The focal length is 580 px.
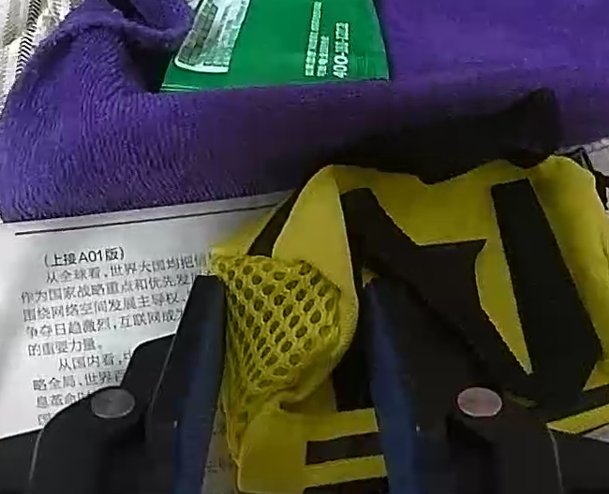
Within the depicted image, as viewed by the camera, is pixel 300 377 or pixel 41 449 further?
pixel 300 377

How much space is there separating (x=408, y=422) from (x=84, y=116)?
0.268 ft

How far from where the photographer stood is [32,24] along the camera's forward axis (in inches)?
6.32

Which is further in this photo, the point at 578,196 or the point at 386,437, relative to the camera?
the point at 578,196

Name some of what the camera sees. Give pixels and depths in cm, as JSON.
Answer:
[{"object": "purple towel", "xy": [490, 22], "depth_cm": 18.8}, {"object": "yellow-and-black pouch", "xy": [453, 323], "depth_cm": 10.7}, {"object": "newspaper", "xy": [78, 323], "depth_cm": 11.7}]

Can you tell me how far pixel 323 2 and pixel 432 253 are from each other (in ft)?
0.271

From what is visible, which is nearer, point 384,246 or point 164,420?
point 164,420

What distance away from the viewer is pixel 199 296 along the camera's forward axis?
0.358 ft

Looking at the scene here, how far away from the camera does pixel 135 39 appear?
0.387 ft

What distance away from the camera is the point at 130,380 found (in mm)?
90

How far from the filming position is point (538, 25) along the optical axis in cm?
19.3

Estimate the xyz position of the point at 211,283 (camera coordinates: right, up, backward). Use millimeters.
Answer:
(-18, -7, -113)

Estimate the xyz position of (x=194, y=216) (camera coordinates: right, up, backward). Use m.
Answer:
(-0.026, 0.007, -0.133)

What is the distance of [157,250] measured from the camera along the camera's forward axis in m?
0.128

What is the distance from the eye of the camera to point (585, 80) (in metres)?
0.136

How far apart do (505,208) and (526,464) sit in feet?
0.233

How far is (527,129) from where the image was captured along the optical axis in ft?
0.409

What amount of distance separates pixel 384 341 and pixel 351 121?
0.049m
